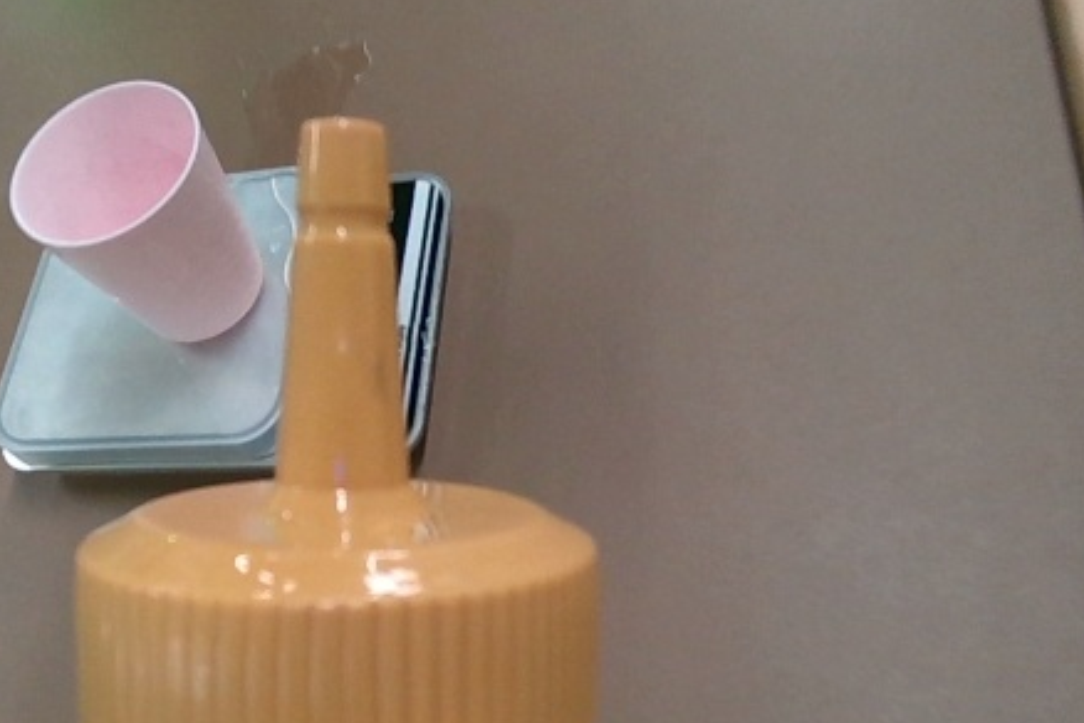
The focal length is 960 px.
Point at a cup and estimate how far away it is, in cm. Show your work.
Position in the image: (117, 181)
Endpoints: (48, 120), (260, 282)
Apparent size = √((260 − 48)² + (282 − 120)²) = 267 px
True size ≈ 10.0 cm
Distance = focal length × true size / apparent size = 960 × 10.0 / 267 = 36.0 cm
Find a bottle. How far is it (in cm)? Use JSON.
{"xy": [342, 652], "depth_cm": 7.5}
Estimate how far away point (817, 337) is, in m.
0.374
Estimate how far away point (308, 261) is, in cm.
9.3
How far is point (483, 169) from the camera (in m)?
0.456
